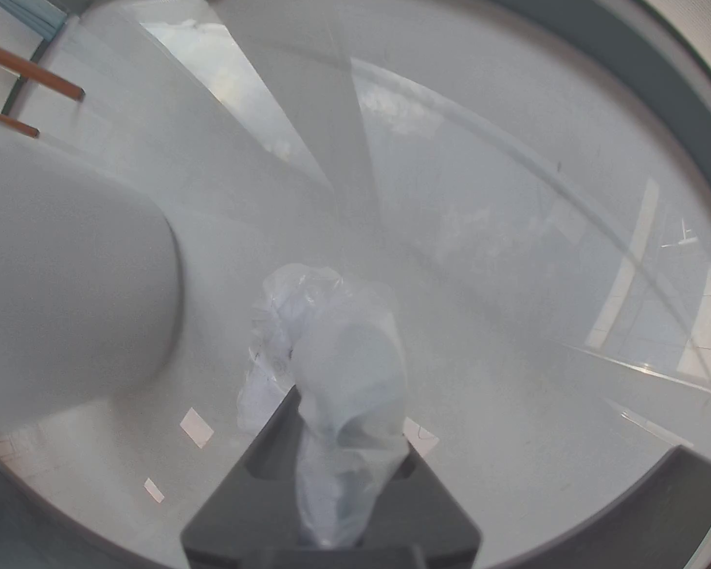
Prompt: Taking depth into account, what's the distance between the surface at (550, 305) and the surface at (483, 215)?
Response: It's about 73 mm.

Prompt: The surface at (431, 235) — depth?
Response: About 151 mm.

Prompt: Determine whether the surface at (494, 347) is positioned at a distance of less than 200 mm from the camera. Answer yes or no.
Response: yes

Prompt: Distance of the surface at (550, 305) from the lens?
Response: Looks like 141 mm.

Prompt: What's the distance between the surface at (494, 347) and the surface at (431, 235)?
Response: 80 mm or so.

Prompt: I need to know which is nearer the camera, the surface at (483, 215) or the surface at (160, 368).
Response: Going with the surface at (483, 215).

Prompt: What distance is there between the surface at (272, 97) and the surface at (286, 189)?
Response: About 87 mm, straight-line.

